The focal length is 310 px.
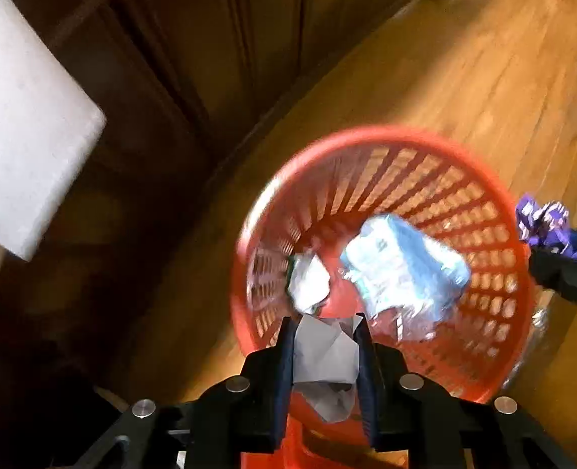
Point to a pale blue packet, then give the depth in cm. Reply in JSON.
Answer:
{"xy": [402, 272], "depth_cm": 35.6}

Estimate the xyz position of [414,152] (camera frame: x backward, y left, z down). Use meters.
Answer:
(-0.228, -0.099, -0.068)

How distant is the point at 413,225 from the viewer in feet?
1.178

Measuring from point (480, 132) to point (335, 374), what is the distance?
0.534 meters

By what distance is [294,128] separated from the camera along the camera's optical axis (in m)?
0.450

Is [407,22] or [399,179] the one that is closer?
[399,179]

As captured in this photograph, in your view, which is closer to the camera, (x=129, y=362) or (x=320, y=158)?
(x=320, y=158)

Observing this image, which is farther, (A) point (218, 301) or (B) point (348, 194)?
(A) point (218, 301)

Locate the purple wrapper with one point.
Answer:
(544, 221)

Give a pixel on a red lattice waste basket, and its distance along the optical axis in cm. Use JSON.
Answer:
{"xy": [422, 171], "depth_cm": 25.4}

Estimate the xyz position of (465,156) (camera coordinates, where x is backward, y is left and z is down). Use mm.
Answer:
(-208, -135, -63)

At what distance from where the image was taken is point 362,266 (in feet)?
1.266

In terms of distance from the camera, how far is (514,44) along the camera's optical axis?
484mm

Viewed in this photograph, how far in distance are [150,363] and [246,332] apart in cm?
32.1

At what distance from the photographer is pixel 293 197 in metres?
0.248

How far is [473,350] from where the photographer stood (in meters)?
0.257

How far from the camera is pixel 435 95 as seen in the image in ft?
1.509

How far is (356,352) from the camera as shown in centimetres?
9.9

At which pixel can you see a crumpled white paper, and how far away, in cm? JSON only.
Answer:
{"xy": [324, 362], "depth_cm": 9.8}

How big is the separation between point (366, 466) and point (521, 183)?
578 mm

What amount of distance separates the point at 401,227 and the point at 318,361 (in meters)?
0.297
